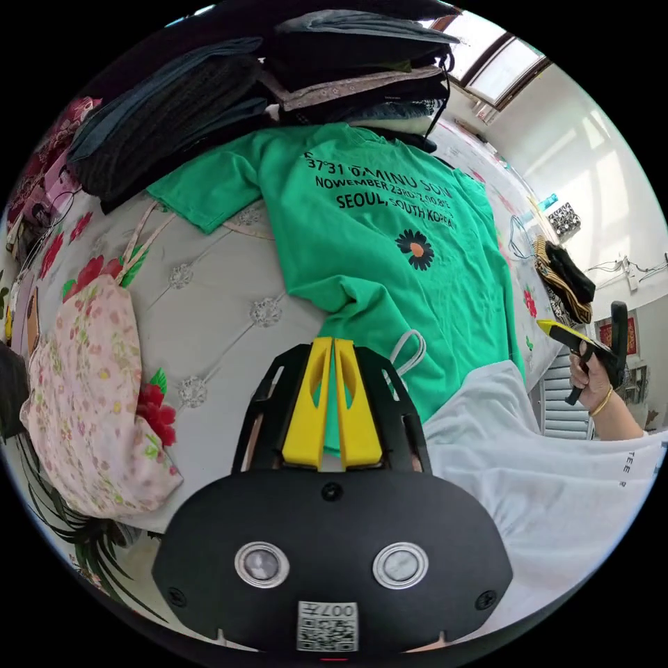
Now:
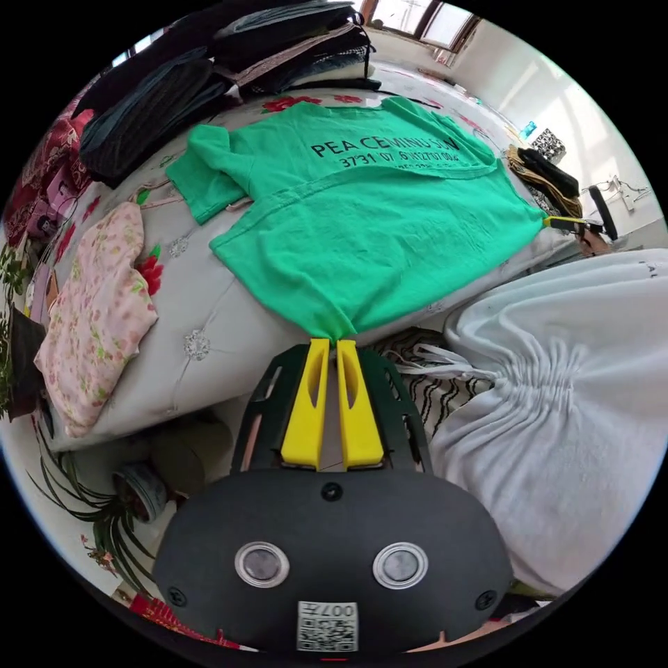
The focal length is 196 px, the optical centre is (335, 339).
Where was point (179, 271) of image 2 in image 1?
[201, 431]
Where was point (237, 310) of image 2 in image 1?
hidden
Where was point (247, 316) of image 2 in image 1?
hidden
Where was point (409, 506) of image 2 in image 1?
on the gripper
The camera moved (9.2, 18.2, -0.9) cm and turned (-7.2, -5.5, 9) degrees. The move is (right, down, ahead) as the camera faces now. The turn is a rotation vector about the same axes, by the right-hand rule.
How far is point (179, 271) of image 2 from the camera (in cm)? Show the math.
In image 1: (201, 431)
Lens distortion: too large to triangulate
Estimated depth ≈ 19.7 cm
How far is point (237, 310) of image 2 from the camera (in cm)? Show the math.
In image 1: hidden, so can't triangulate
Estimated depth ≈ 19.7 cm
